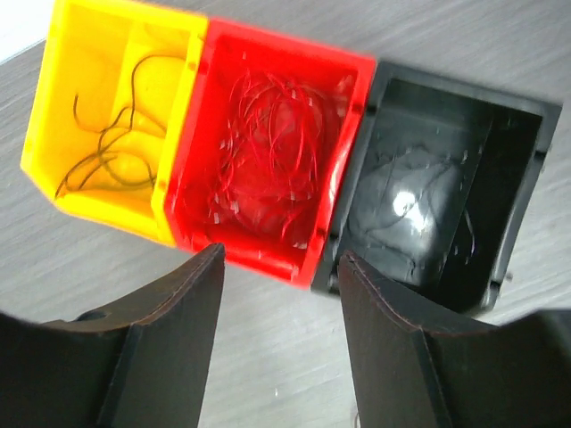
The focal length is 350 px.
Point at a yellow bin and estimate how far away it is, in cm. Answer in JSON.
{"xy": [121, 58], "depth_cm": 32.5}
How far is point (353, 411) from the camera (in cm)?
33.0
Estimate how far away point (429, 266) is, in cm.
30.8
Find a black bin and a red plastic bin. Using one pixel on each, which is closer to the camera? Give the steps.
Black bin: at (449, 153), depth ≈ 30.0 cm
Red plastic bin: at (236, 48), depth ≈ 25.7 cm
Compare the depths: 25.7 < 30.0
Closer to the camera: red plastic bin
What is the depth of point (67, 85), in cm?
27.6
